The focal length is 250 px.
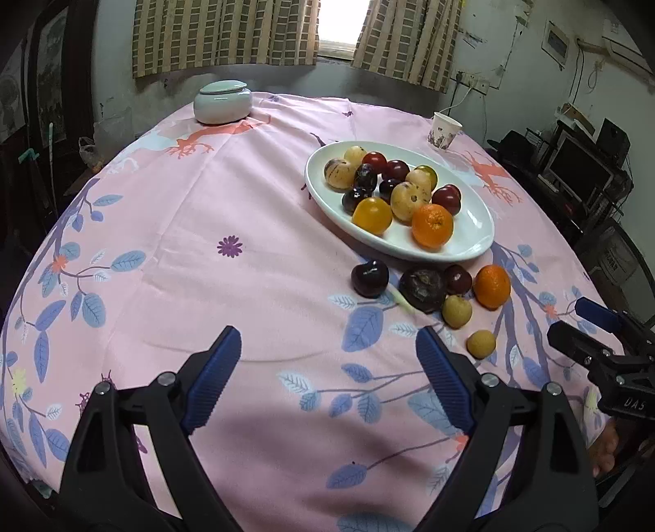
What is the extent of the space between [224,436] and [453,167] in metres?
0.553

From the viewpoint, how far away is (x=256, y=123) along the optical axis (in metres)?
0.460

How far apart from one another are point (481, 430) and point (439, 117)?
58.6 centimetres

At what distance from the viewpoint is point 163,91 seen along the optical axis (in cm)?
85.7

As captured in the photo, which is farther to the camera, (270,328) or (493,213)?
(493,213)

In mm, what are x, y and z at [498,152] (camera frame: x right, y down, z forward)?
(950, -601, 1072)

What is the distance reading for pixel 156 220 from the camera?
0.234 metres

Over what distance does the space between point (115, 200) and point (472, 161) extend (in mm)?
696

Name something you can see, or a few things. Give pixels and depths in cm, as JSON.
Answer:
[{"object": "pink tablecloth", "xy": [229, 295], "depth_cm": 19.4}]

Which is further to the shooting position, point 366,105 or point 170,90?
point 170,90

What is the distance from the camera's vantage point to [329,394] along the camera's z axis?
0.501ft

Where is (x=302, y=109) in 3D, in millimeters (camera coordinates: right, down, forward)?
(-61, -373, 543)

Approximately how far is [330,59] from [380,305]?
1172mm

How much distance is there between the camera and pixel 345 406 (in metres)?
0.148

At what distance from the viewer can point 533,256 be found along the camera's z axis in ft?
0.961

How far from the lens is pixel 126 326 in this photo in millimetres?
151

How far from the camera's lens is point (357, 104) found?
64.5 cm

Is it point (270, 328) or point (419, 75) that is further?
point (419, 75)
